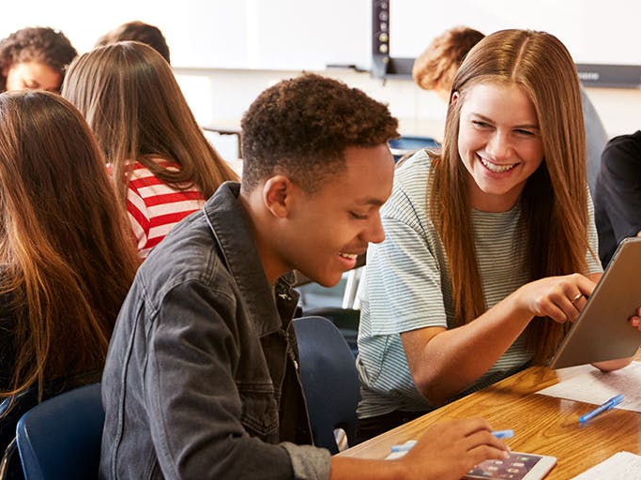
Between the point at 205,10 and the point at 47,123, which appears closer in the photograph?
the point at 47,123

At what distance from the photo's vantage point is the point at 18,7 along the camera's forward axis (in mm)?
8066

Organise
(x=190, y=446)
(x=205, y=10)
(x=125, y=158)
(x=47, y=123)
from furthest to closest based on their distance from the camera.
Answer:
(x=205, y=10), (x=125, y=158), (x=47, y=123), (x=190, y=446)

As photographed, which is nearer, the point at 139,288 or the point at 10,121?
the point at 139,288

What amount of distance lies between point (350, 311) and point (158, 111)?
117 centimetres

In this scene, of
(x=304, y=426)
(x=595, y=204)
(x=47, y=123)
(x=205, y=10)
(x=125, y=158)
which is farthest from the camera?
(x=205, y=10)

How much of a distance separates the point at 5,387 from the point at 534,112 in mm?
899

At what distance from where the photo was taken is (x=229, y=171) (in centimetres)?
312

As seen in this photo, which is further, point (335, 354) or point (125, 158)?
point (125, 158)

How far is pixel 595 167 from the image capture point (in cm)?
409

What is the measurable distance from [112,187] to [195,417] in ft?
2.57

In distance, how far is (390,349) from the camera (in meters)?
2.17

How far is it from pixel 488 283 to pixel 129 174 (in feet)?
3.06

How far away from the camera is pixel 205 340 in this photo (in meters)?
1.39

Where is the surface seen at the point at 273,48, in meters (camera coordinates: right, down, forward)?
(-0.24, -0.98, 7.07)

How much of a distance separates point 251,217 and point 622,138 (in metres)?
1.97

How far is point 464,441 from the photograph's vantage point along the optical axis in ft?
4.99

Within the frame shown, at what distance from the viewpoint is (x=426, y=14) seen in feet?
21.1

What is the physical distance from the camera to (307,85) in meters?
1.53

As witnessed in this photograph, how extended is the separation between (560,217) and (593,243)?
0.21 meters

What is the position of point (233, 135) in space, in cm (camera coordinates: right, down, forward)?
(-43, -52, 681)

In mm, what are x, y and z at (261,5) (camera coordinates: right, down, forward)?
(-303, -1205, 7059)

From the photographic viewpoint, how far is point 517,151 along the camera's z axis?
2.14 m
